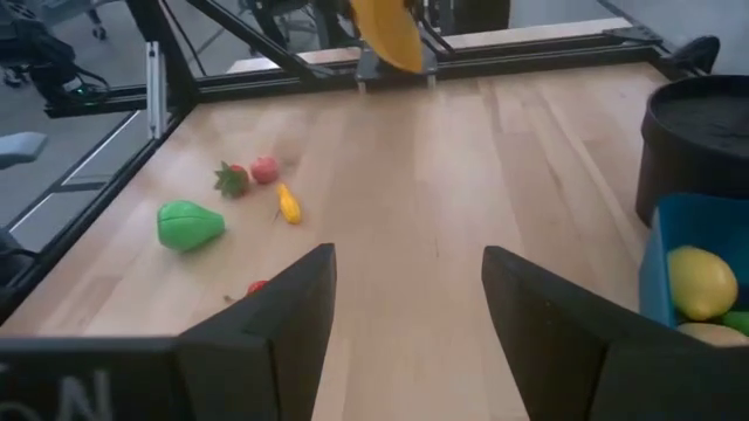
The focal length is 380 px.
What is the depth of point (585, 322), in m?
0.06
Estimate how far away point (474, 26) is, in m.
2.27
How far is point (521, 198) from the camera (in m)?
0.37
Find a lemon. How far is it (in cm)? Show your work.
Pixel: (703, 280)
Edge pixels: (699, 249), (707, 318)
Size in pixels = sqrt((707 - 699)^2 + (318 - 249)^2) = 69 px
Physical size: about 4.5 cm
Distance from the camera = focal length * physical size / size in pixels = 380 * 4.5 / 69 = 24.8 cm
